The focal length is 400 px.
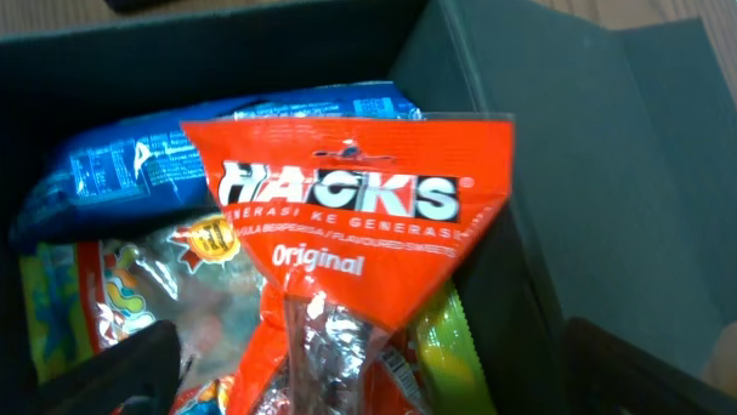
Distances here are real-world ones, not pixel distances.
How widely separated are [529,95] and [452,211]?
0.07 m

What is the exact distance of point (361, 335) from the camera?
0.13 m

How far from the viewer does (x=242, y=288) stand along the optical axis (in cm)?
17.6

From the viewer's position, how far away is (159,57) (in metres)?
0.15

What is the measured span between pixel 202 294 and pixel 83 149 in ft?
0.25

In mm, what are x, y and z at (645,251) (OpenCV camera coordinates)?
(145, 23, 207)

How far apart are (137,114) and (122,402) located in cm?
14.3

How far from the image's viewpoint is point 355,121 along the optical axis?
0.14 meters

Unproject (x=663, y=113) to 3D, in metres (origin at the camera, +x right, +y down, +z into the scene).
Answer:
(0.201, -0.064, 0.268)

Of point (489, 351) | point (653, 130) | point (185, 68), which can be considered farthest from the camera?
point (653, 130)

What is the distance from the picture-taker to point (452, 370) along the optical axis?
7.13 inches

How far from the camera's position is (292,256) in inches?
5.21

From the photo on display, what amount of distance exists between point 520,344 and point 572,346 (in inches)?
2.80

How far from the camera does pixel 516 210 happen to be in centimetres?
14.4

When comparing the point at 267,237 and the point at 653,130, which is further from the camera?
the point at 653,130

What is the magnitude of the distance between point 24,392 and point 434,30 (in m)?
0.20

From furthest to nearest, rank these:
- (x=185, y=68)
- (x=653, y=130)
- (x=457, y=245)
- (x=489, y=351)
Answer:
(x=653, y=130)
(x=489, y=351)
(x=185, y=68)
(x=457, y=245)

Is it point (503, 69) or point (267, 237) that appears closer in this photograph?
point (267, 237)

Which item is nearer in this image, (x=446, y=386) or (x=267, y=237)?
(x=267, y=237)

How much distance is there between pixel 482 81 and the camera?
15.0 cm

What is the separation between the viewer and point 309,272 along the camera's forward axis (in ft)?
0.42

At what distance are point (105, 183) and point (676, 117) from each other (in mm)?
340

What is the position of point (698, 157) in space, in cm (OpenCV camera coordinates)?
(22.5, -3.4, 26.8)
